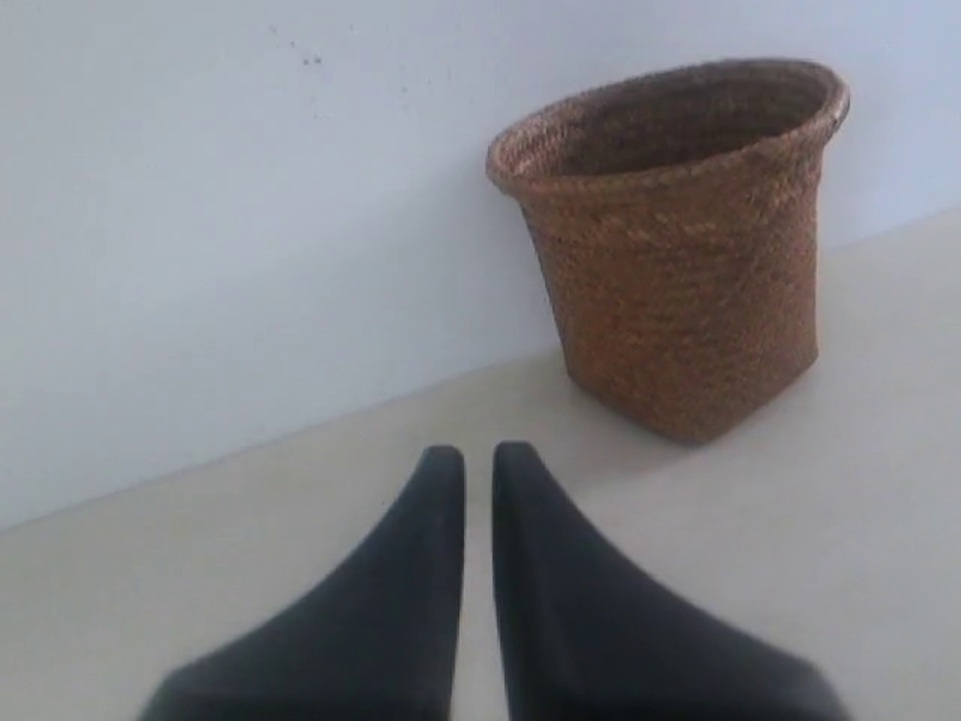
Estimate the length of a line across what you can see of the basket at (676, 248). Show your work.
True span ~ 30.2 cm
Edges: (645, 76), (776, 395)
Apparent span = sqrt((776 - 645)**2 + (395 - 76)**2) = 345 px
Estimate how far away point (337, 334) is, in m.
0.692
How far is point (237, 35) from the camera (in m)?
0.568
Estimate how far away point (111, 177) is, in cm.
59.0
